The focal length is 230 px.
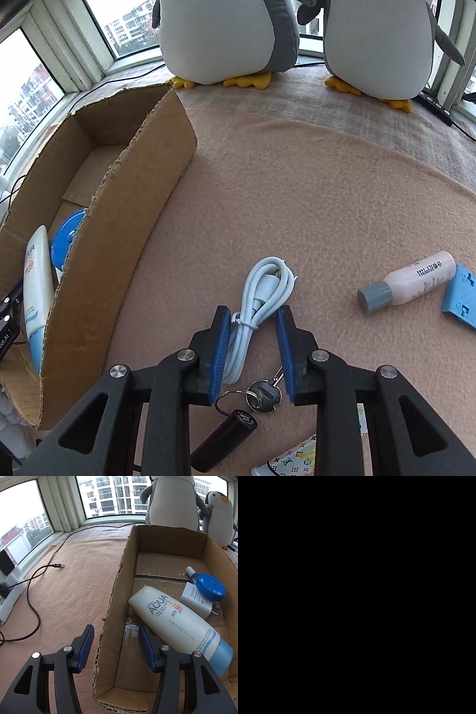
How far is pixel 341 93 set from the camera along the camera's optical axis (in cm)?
19.6

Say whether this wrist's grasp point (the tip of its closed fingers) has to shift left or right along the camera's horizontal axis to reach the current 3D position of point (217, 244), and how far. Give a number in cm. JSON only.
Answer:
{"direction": "left", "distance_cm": 2.3}

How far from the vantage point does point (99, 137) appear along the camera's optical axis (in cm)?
21.1

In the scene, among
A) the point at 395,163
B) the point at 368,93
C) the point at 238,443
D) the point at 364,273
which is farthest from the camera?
the point at 368,93

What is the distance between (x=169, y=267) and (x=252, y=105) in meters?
0.176

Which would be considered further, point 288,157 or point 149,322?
point 288,157

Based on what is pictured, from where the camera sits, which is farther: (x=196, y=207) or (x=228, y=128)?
(x=228, y=128)

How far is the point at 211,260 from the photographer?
0.144m

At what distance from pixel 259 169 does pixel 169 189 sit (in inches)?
2.71

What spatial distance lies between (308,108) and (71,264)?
23.0 centimetres

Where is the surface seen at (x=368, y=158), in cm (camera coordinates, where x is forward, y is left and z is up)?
(15.3, -10.3, 6.7)

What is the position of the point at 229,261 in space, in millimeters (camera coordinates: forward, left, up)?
(141, 5, -15)

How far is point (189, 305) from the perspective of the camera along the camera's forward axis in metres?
0.135

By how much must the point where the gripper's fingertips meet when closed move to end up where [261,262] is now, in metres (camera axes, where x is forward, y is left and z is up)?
(0.001, -0.004, 0.032)

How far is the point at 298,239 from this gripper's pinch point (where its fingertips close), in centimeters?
5.5

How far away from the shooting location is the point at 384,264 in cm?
12.1

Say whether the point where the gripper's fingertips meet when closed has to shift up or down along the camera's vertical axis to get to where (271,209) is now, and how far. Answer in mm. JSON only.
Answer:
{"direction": "up", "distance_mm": 65}

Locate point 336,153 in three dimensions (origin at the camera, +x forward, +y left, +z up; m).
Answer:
(0.160, -0.078, 0.069)

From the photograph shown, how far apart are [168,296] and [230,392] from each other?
0.237 feet

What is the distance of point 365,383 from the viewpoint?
0.186 ft

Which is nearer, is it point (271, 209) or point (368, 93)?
point (271, 209)

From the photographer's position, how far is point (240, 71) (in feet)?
0.685

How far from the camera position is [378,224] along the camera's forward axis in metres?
0.131

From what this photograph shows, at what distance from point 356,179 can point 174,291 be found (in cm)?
15.2

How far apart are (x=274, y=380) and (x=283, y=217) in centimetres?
10.1

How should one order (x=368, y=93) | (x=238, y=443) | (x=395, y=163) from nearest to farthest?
1. (x=238, y=443)
2. (x=395, y=163)
3. (x=368, y=93)

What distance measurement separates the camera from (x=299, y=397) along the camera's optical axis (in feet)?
0.190
